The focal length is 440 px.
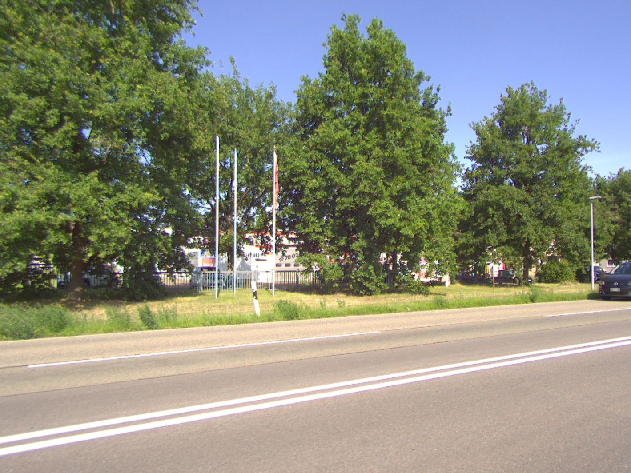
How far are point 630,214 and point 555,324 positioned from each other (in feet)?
124

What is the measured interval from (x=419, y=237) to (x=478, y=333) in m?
13.2

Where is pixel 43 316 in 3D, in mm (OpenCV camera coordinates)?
(-5711, 1616, 9094)

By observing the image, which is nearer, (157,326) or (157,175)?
(157,326)

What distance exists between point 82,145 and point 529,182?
1049 inches

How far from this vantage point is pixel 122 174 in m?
15.1

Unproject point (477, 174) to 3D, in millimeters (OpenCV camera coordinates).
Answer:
(12647, -4638, 34434)

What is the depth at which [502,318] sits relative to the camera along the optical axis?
35.4ft

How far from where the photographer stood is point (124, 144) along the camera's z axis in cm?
1542

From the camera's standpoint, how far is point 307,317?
11.5 meters

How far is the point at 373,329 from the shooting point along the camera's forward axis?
356 inches

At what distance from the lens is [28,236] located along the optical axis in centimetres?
1228

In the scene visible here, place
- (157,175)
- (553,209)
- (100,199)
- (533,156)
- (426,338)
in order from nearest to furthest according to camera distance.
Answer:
1. (426,338)
2. (100,199)
3. (157,175)
4. (553,209)
5. (533,156)

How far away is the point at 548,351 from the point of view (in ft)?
21.8

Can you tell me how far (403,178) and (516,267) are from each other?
12.8 meters

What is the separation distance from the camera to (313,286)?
83.9 ft

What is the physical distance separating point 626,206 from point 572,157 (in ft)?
51.7

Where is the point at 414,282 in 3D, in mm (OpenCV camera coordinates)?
(4887, 2188, 21679)

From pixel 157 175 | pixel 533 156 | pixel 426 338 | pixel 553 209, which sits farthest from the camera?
pixel 533 156

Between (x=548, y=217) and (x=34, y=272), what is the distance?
2944 centimetres

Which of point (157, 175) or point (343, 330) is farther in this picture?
point (157, 175)

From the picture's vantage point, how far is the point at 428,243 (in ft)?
75.6

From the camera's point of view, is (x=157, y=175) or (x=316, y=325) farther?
(x=157, y=175)
